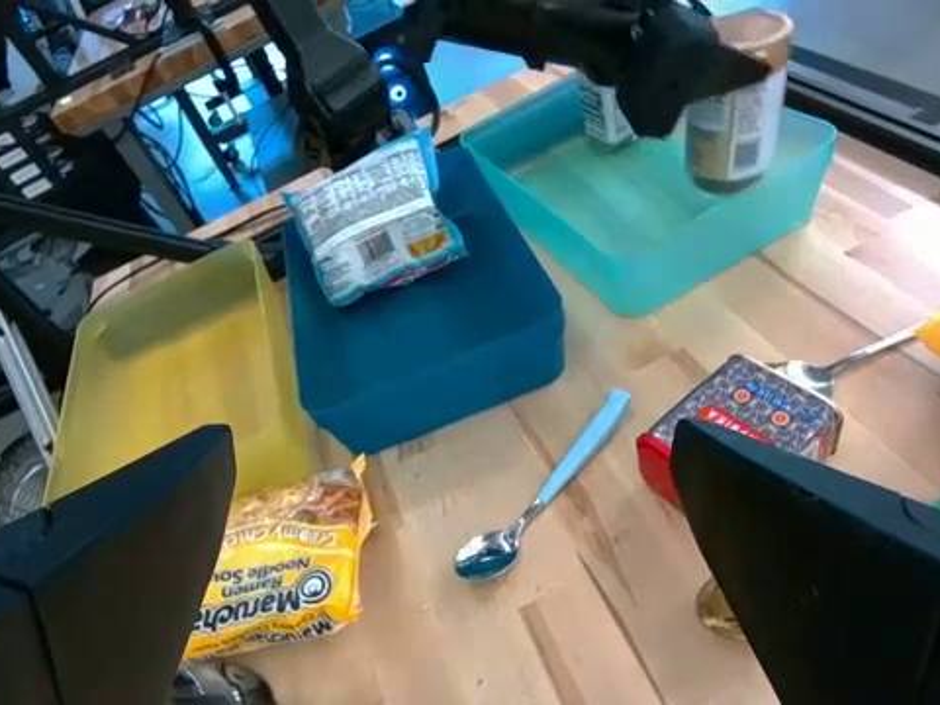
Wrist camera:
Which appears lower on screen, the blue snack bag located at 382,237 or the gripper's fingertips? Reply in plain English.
In the image, the gripper's fingertips appear lower than the blue snack bag located at 382,237.
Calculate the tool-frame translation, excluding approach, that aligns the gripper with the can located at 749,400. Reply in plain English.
The sideways and vertical offset from the gripper's axis to the can located at 749,400 is 17.1 cm right and 8.9 cm down.
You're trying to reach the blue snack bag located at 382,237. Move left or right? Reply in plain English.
With respect to the fingers, the blue snack bag located at 382,237 is located on the left.
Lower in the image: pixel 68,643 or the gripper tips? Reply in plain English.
Pixel 68,643 is lower in the image.
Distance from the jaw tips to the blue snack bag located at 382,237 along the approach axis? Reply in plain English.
Along where the gripper points, the separation between its tips and the blue snack bag located at 382,237 is 44.6 cm.
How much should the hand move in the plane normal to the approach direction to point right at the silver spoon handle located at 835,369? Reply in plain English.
To line the gripper up with the silver spoon handle located at 835,369 in its own frame, it should move 24.6 cm right and 9.0 cm down.
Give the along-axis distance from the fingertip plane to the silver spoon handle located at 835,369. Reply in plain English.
The forward distance from the fingertips along the gripper's pointing direction to the silver spoon handle located at 835,369 is 25.7 cm.
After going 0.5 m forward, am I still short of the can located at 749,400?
no
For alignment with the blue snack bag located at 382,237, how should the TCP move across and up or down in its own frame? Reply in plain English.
The in-plane displacement from the gripper axis to the blue snack bag located at 382,237 amounts to 3.4 cm left and 4.7 cm down.
